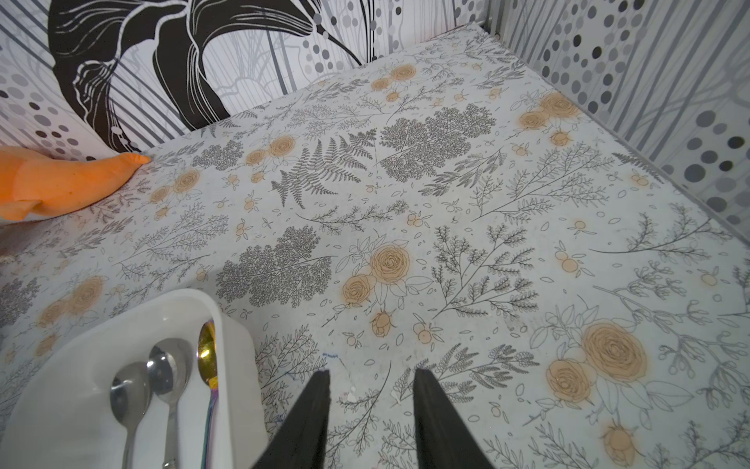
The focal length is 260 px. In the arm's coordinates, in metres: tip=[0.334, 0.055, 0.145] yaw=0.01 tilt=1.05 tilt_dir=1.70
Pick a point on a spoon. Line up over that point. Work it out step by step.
Spoon: at (129, 391)
Spot straight below the gripper: (407, 402)
Gap right in the image: about -0.233 m
Gap up in the image: about 0.006 m
Image right, in the arm's axes = (cos(yaw), sin(yaw)) = (cos(0.01), sin(0.01)) = (1.000, 0.010)
Image up, in the arm's axes = (-sin(yaw), cos(yaw)) = (-0.010, 1.000)
Move = gap right * image right + gap up * image up = -0.233 * (1.000, 0.010) + 0.006 * (-0.010, 1.000) = (-0.233, 0.004) m
Goal = tip + move = (0.334, 0.055) + (-0.233, 0.004) = (0.101, 0.059) m
Distance to move = sqrt((-0.233)^2 + 0.004^2) = 0.233 m
Lined up to begin with (within 0.02 m)? 0.233 >= 0.02, so no
